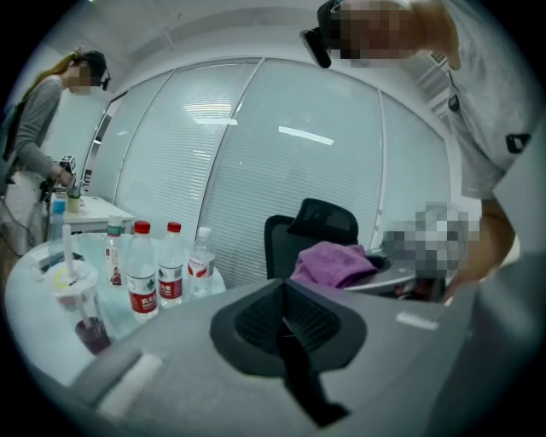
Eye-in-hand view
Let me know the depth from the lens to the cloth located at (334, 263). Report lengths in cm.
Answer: 12.4 cm
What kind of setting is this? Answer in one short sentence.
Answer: It is an indoor office-like room with glass partition walls and blinds.
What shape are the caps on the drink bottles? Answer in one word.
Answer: Round
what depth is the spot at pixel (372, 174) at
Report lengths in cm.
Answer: 74.6 cm
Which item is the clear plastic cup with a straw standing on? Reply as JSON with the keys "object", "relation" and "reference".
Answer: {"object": "clear plastic cup with a straw", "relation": "on", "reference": "table"}
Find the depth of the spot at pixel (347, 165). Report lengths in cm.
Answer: 74.7 cm
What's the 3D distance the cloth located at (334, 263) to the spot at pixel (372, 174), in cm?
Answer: 92.0 cm
